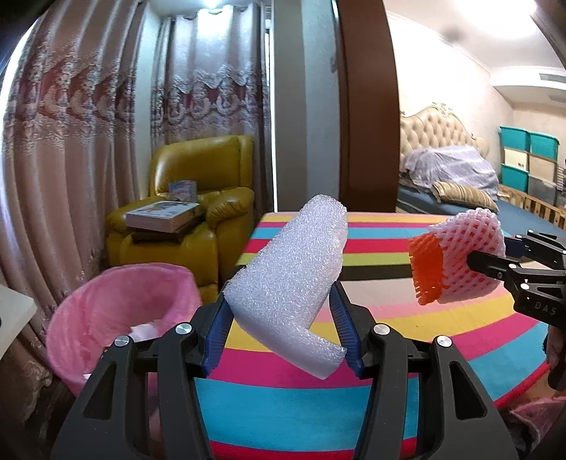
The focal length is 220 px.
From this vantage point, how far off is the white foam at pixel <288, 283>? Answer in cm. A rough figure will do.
Looks like 9 cm.

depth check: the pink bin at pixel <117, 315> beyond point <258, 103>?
no

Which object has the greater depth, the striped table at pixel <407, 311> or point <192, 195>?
Point <192, 195> is the farther one.

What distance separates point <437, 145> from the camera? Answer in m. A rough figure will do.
Looks like 1.84 m.

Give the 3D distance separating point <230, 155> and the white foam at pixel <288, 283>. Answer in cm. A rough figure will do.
approx 157 cm

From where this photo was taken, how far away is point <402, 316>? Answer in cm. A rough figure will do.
Depth: 24 cm.

